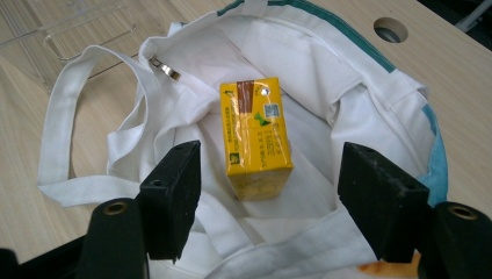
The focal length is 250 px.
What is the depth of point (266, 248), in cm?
16.9
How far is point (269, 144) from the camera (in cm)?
15.3
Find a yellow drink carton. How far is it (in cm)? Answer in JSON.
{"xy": [255, 138], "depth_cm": 15.4}
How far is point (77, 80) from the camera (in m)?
0.27
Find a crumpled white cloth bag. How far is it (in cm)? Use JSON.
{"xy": [192, 111], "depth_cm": 24.6}
